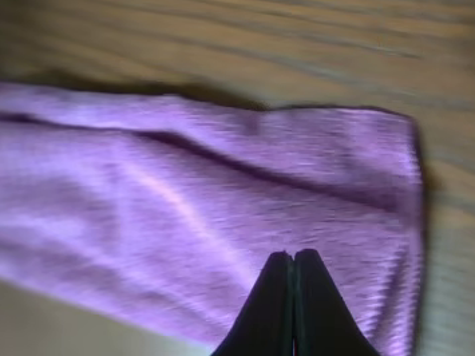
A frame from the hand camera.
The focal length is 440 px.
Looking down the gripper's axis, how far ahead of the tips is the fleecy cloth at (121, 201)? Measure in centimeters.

About 10.9 cm.

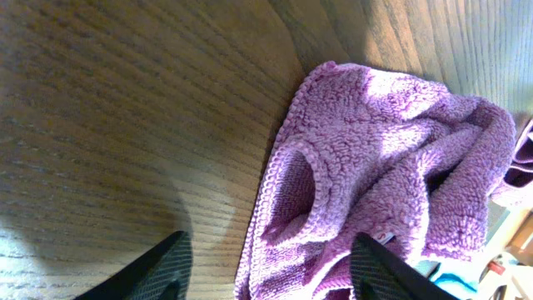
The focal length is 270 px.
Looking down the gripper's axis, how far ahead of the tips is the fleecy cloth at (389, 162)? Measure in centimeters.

About 3.2 cm.

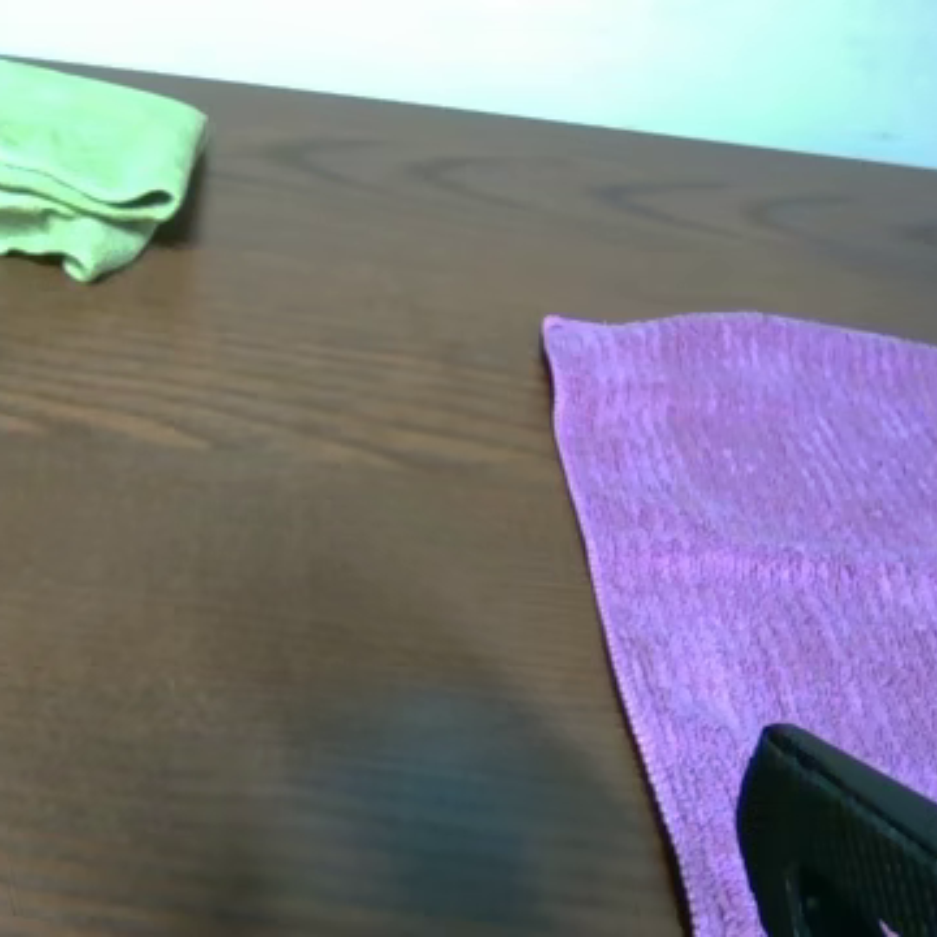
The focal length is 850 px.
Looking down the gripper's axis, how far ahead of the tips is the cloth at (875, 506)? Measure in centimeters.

About 22.4 cm.

